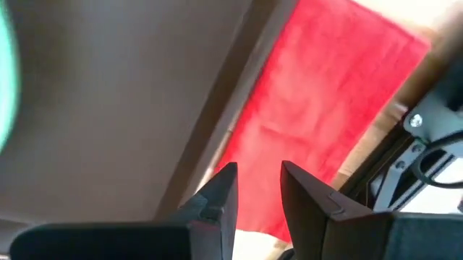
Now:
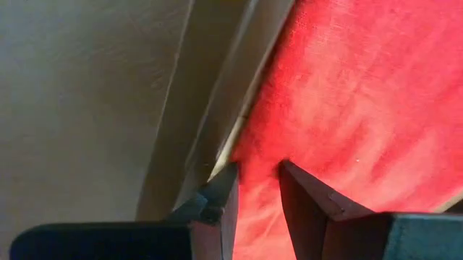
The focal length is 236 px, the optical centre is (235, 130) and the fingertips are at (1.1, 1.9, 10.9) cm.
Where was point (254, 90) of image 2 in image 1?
[250, 91]
